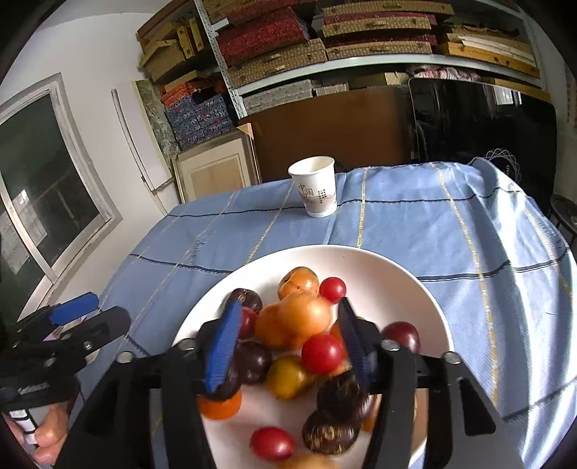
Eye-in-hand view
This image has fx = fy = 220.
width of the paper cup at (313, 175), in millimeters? 59 millimeters
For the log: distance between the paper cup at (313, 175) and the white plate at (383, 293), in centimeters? 19.2 centimeters
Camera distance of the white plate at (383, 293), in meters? 0.200 meters
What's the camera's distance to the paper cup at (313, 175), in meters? 0.306 meters
